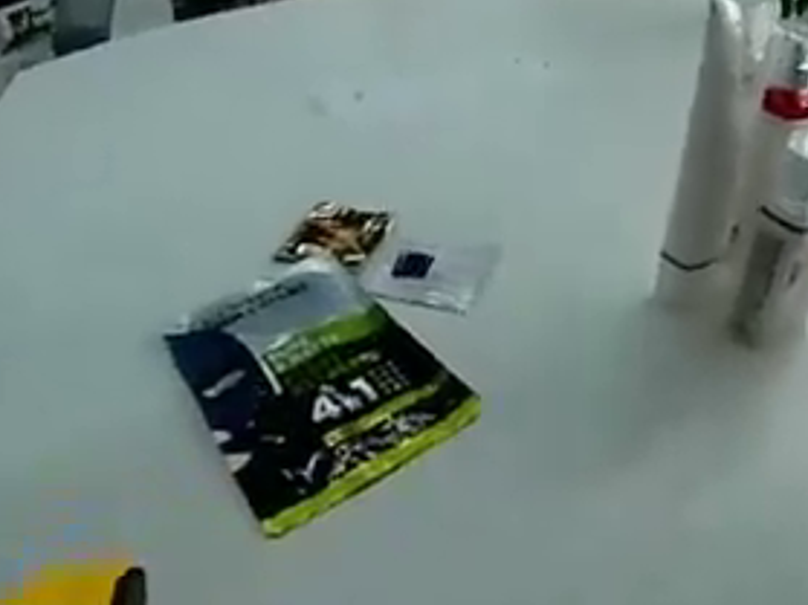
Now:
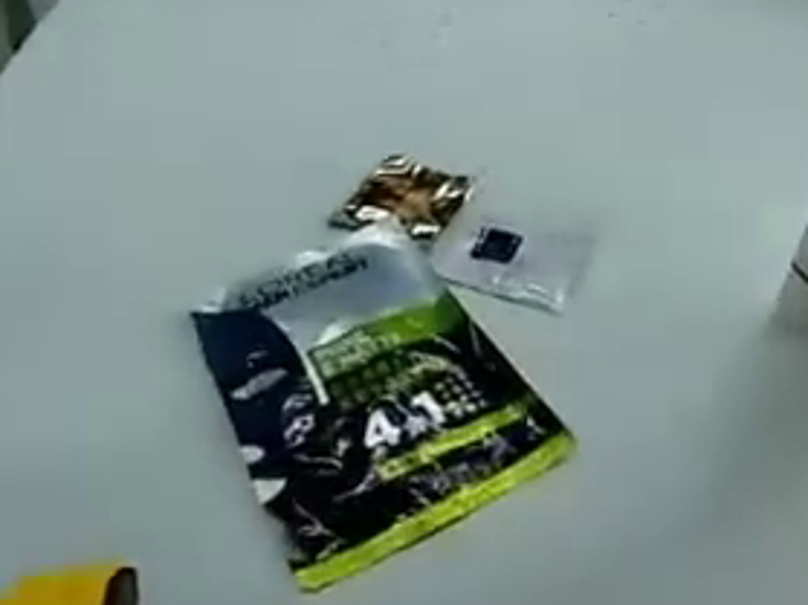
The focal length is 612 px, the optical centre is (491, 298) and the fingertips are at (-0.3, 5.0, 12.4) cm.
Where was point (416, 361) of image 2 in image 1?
[352, 355]
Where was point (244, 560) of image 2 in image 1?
[220, 520]
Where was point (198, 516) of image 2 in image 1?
[179, 493]
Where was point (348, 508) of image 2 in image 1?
[303, 470]
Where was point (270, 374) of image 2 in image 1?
[233, 376]
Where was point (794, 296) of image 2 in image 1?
[666, 278]
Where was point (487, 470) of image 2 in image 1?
[415, 431]
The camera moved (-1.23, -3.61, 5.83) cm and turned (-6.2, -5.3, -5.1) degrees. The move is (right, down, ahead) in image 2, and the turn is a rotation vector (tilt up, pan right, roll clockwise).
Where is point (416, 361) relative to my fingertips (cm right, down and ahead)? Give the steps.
Match in image 1: (352, 355)
Lens distortion: small
With the camera's turn undone = (352, 355) rotated by (6.2, 5.3, 5.1) degrees = (409, 278)
Parallax in y = 278 - 361 = -83 px
Pixels from centre = 278 - 298 = -20 px
Depth = (focal length × move down - pixels from centre × move ahead) / parallax = (612 × (-3.61) - (-20) × 5.83) / (-83) = (-2209.32 - (-116.6)) / (-83) = -2092.72 / (-83) = 25.2 cm
Right of the camera = (x - centre x) × depth / focal length = (416 - 491) × 25.2 / 612 = -3.1 cm
Down from the camera = (y - centre y) × depth / focal length = (361 - 298) × 25.2 / 612 = 2.6 cm
Offset = (right, down, depth) - fingertips = (-3.1, 2.6, 25.2) - (-0.3, 5.0, 12.4) = (-2.8, -2.4, 12.8) cm
Between the fingers? no
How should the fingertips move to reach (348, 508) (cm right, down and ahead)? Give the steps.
Match in image 1: (303, 470)
Lens distortion: small
With the camera's turn undone = (303, 470) rotated by (6.2, 5.3, 5.1) degrees = (356, 383)
Parallax in y = 383 - 508 = -125 px
Pixels from centre = 383 - 298 = 85 px
Depth = (focal length × move down - pixels from centre × move ahead) / parallax = (612 × (-3.61) - 85 × 5.83) / (-125) = (-2209.32 - 495.55) / (-125) = -2704.87 / (-125) = 21.6 cm
Right of the camera ≈ -5.4 cm
Down from the camera ≈ 7.9 cm
Offset = (right, down, depth) - fingertips = (-5.4, 7.9, 21.6) - (-0.3, 5.0, 12.4) = (-5.1, 2.9, 9.2) cm
Between the fingers? no
